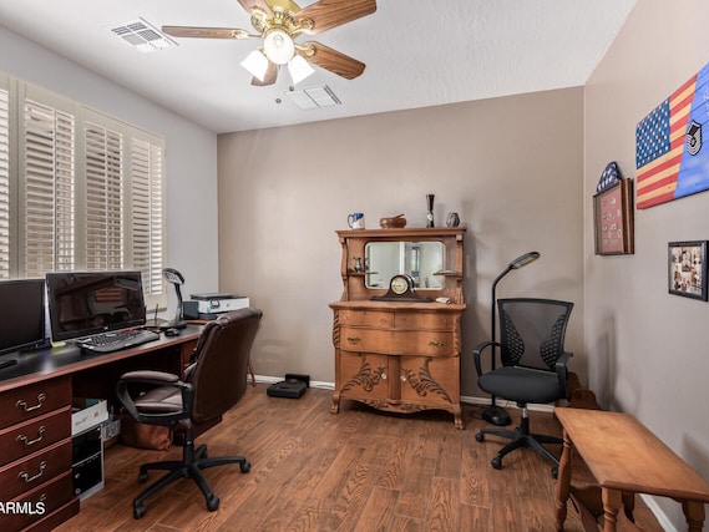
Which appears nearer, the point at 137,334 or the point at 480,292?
the point at 137,334

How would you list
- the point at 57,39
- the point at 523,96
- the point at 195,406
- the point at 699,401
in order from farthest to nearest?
the point at 523,96
the point at 57,39
the point at 195,406
the point at 699,401

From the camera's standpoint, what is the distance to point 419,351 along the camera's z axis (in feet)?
10.0

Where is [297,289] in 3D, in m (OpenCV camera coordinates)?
(-0.62, 0.26, 4.03)

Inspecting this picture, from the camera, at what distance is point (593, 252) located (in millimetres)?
2923

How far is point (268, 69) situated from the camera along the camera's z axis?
7.04ft

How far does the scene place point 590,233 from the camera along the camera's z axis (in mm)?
3011

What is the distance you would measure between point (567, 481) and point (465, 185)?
2469mm

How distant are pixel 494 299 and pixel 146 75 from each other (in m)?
3.39

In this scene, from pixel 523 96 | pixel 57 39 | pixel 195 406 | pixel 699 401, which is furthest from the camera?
pixel 523 96

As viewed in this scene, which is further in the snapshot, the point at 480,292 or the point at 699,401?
the point at 480,292

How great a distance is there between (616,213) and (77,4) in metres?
3.45

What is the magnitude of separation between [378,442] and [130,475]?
1645mm

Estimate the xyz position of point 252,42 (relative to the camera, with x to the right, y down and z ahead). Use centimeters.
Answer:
(-69, -152, 252)

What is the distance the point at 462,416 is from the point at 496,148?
2.41m

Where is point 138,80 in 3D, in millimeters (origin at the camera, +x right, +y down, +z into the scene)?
(-1754, -1510, 3024)

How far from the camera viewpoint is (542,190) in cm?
326

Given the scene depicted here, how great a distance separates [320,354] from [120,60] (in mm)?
3052

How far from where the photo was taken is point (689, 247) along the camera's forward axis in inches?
61.5

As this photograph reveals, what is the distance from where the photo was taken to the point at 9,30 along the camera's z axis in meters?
2.34

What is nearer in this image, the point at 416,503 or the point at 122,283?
the point at 416,503

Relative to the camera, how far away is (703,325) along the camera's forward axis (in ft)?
4.89

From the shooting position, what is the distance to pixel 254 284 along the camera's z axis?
4.20 metres
